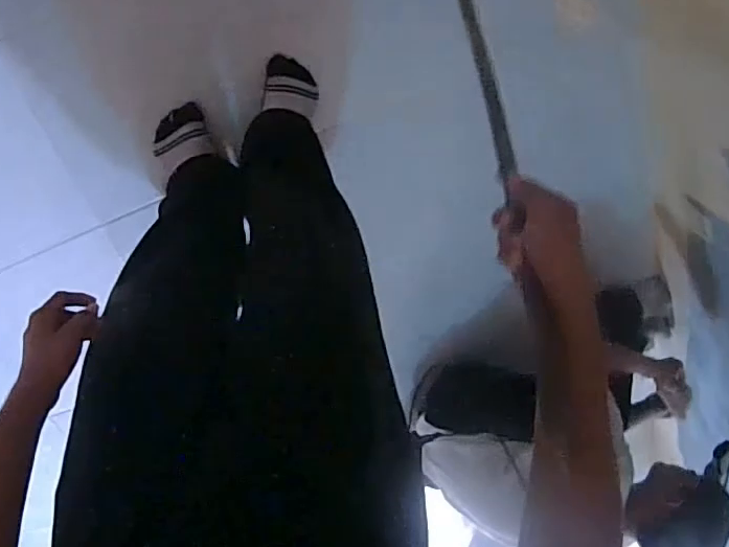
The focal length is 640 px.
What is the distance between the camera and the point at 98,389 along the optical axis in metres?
0.713

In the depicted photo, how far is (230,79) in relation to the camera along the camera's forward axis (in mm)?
1081

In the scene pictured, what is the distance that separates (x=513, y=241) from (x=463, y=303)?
98.7 centimetres

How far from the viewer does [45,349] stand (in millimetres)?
578

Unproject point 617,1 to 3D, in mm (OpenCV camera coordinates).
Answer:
(521, -521, 1126)

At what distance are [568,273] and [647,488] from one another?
100.5 cm

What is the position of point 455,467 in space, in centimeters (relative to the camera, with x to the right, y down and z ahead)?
(22.3, 46.2, 146.9)

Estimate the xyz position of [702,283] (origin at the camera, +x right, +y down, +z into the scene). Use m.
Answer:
(0.786, 0.040, 1.340)

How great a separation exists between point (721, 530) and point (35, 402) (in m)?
1.213

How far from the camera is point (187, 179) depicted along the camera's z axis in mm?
1124

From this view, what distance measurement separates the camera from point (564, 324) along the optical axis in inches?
18.96

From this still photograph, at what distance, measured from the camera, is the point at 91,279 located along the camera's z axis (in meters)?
1.210

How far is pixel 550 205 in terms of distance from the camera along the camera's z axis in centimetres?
53.5

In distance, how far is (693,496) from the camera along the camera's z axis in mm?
1197

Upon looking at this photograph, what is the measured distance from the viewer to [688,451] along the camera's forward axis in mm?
1771

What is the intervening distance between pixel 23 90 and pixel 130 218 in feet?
1.063
